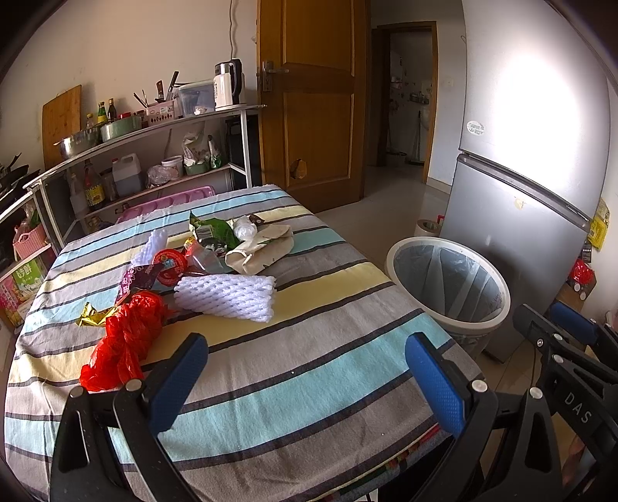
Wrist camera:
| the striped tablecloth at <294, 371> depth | 0.183 m |
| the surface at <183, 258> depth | 0.264 m |
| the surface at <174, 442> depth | 0.121 m |
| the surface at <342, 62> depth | 1.044 m |
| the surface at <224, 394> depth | 0.163 m |
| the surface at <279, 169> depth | 1.265 m |
